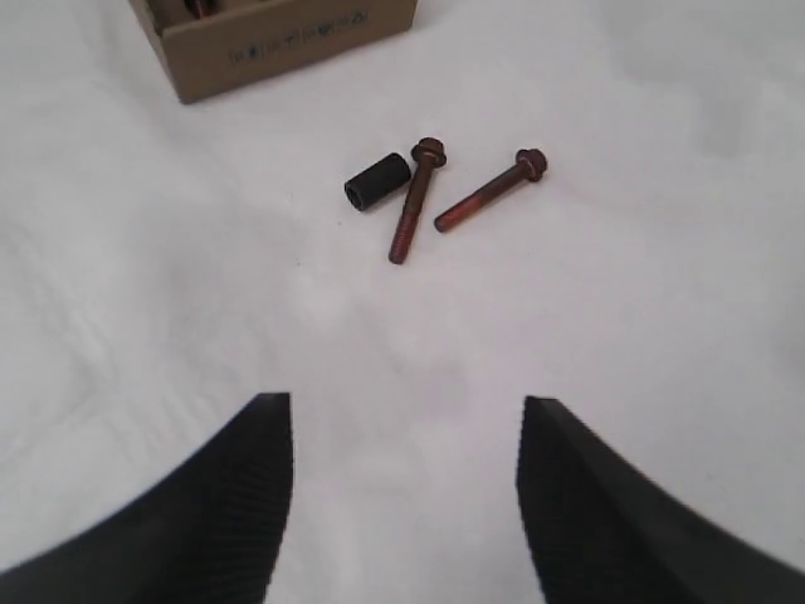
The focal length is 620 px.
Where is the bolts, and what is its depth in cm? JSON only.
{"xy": [411, 200], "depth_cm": 31.5}
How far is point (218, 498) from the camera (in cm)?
7.9
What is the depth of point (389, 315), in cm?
30.0
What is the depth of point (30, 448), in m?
0.260
